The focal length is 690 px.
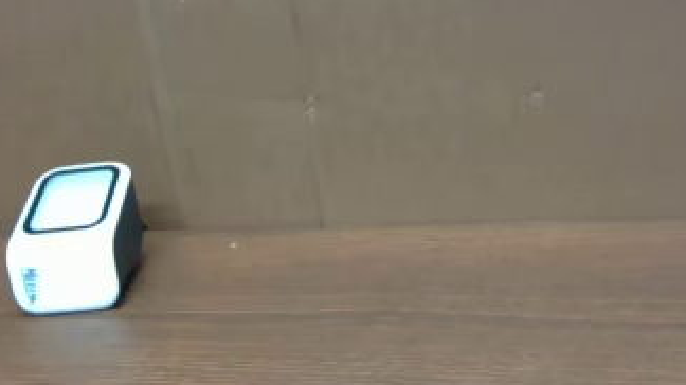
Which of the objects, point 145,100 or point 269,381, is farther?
point 145,100

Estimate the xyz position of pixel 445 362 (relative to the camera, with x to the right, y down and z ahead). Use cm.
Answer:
(6.5, 10.8, 43.0)

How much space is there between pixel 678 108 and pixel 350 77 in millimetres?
264

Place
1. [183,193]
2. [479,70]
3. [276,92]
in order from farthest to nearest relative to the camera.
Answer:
1. [183,193]
2. [276,92]
3. [479,70]

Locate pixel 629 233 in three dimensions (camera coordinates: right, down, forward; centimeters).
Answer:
(23.4, 3.5, 57.1)

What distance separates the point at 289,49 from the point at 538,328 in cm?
31.5

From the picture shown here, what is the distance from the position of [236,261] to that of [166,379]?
0.575 ft

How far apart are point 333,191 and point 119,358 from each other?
0.845 ft

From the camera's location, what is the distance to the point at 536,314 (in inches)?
18.63

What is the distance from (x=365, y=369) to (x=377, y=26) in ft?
0.954

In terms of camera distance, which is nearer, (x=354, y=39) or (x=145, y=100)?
(x=354, y=39)

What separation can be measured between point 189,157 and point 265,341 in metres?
0.254

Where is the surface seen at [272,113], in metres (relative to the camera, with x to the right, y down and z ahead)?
(-0.065, -0.071, 0.630)

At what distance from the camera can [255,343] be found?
0.474m

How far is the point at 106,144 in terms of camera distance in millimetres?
681

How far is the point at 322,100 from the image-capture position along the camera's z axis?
0.616 meters

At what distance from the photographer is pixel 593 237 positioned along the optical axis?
0.574 m

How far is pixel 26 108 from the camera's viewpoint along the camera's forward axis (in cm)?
68.5

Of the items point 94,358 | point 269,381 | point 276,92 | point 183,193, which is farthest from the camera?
point 183,193

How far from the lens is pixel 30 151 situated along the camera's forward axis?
703 mm

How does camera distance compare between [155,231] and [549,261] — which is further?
[155,231]

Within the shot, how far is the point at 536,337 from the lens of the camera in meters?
0.445

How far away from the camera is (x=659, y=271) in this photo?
0.509 meters
